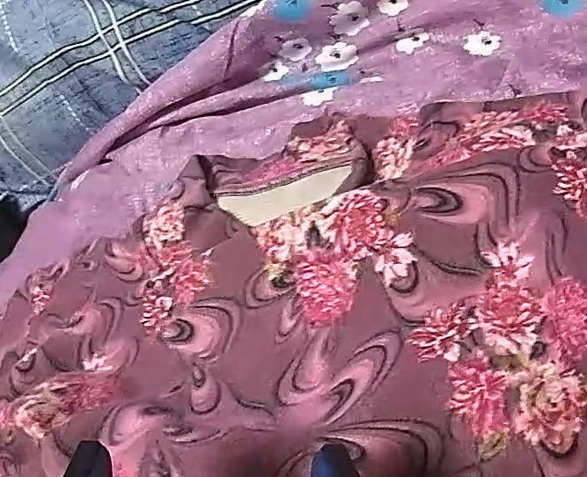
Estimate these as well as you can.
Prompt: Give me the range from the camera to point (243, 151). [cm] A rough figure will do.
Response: ~31cm.

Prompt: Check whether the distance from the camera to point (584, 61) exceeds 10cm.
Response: Yep.

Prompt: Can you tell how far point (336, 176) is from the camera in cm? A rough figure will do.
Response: ~23cm.

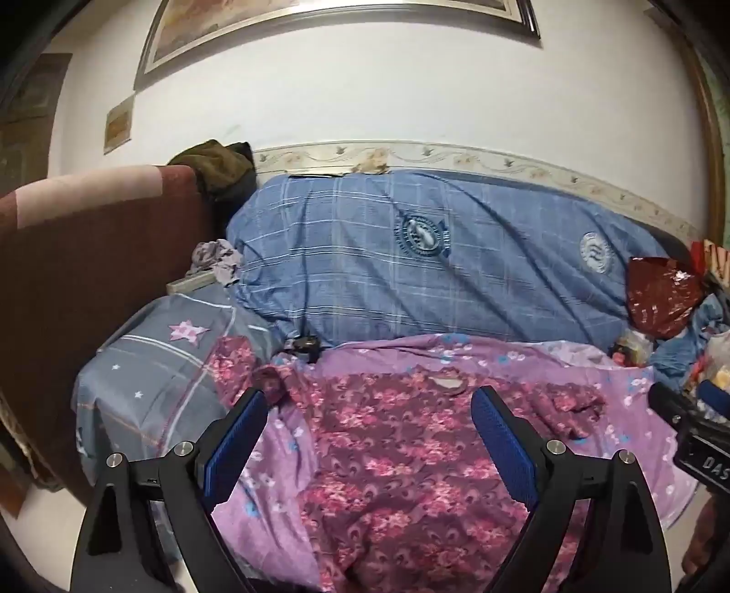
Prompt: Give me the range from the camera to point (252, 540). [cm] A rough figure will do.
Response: ~27cm.

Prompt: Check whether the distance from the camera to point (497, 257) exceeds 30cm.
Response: Yep.

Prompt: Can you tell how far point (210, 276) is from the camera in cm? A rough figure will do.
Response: ~79cm.

